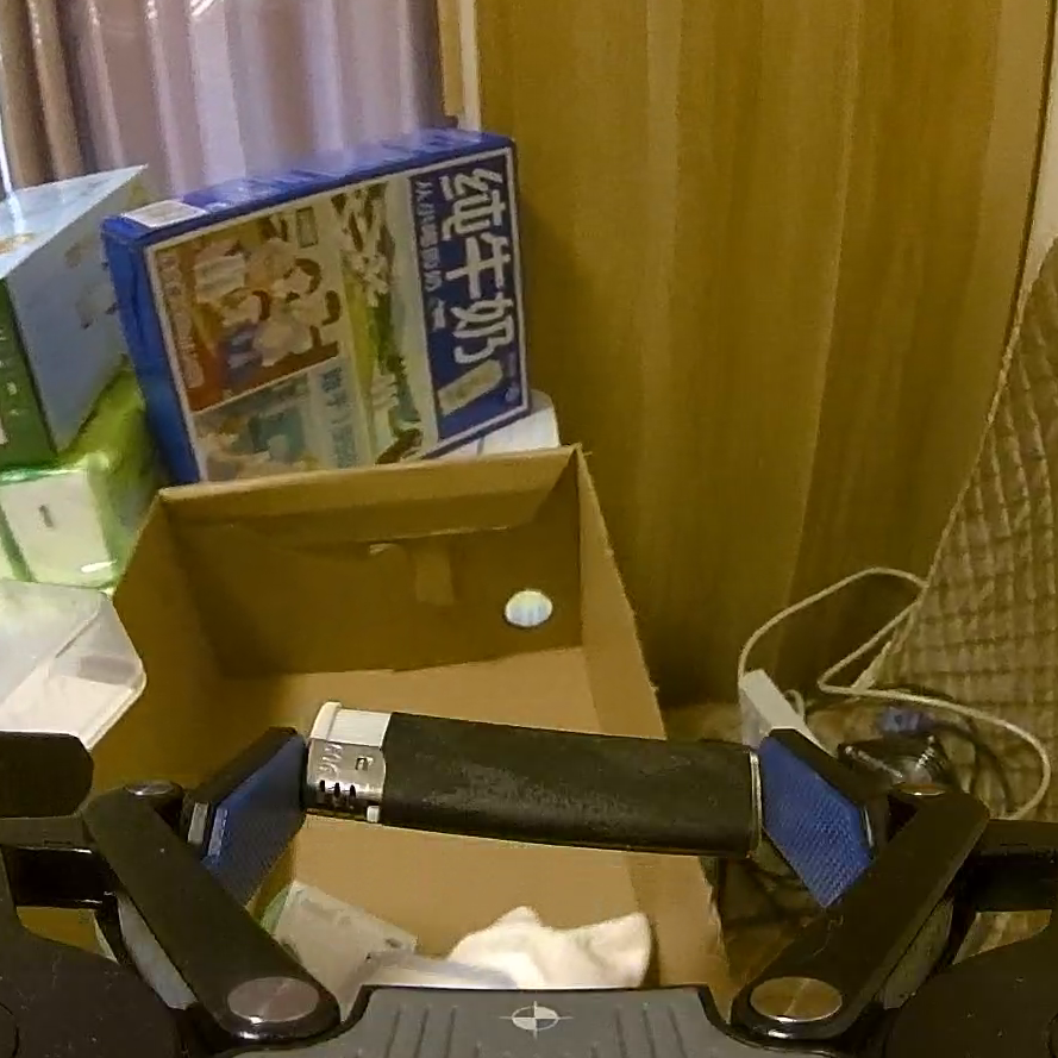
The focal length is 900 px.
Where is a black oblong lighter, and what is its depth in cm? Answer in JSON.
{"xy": [387, 767], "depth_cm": 13.5}
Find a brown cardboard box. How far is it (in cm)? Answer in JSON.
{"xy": [268, 600], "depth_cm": 45.4}
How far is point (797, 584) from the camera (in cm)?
92.4
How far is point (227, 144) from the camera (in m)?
1.318
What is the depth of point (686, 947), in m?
0.260
